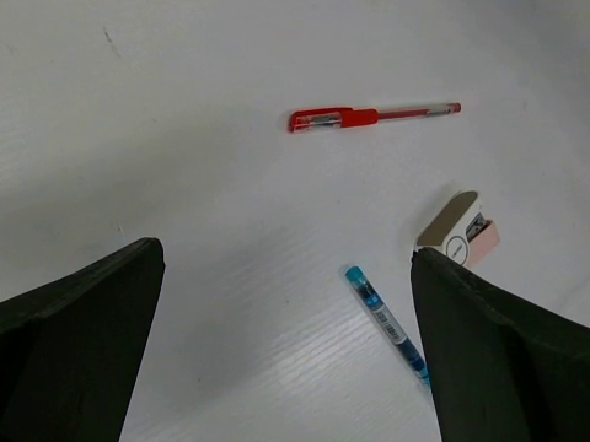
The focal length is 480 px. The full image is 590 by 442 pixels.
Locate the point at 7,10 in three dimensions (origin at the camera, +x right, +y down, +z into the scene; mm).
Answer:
(-133, -97, 219)

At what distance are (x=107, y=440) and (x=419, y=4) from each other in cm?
34.7

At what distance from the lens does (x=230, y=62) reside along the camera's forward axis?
273 mm

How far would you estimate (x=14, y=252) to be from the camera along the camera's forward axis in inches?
8.52

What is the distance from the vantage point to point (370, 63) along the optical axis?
324mm

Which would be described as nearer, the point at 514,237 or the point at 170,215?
the point at 170,215

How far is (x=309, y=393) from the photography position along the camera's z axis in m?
0.29

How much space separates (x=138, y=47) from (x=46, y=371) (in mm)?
202

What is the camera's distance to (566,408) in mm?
63

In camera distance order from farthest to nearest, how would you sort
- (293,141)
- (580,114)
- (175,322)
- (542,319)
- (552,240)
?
(580,114), (552,240), (293,141), (175,322), (542,319)

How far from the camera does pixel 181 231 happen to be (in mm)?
254

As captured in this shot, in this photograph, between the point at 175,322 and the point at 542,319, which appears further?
the point at 175,322

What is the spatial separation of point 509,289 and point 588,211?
137mm

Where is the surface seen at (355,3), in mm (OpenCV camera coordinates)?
(42, -148, 321)

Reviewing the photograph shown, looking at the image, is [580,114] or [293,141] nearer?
[293,141]

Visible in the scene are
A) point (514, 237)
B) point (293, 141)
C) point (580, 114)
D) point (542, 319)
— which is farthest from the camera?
point (580, 114)

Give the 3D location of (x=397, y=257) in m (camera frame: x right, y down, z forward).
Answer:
(0.069, 0.024, 0.326)

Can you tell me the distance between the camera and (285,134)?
0.29m

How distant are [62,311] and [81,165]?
0.16 meters

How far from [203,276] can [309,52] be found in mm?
153

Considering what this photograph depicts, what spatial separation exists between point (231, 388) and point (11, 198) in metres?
0.14

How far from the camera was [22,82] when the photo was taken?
8.70 inches

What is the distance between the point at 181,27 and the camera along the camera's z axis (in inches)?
10.23
